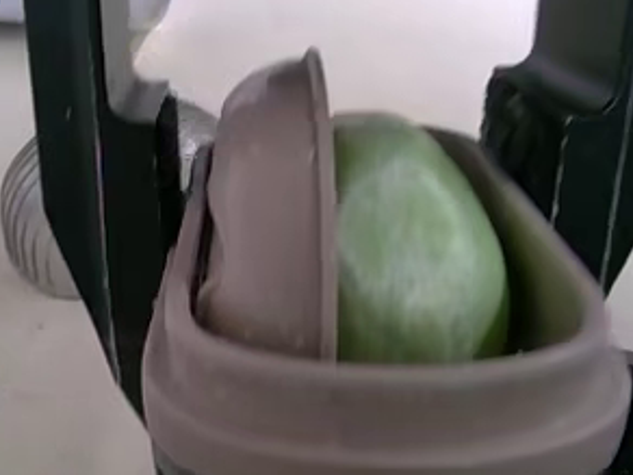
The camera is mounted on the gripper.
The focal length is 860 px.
Which is closer to the camera if you compare pixel [118, 165] and pixel [460, 463]?
=> That's pixel [460, 463].
Estimate the distance from the camera to pixel [491, 402].
=> Roughly 6.4 cm.
So is pixel [246, 261] further from the camera than 5 cm, would you say? True or false?
=> True
Between pixel [358, 465] and pixel [246, 261], what's the distance?
=> Around 1.9 cm.
What's the camera depth reading for pixel [87, 57]?
=> Maybe 8.6 cm.
What's the depth to pixel [358, 465]?
=> Approximately 6.2 cm.
What depth does the camera see pixel [519, 413] at?
=> Maybe 6.5 cm.
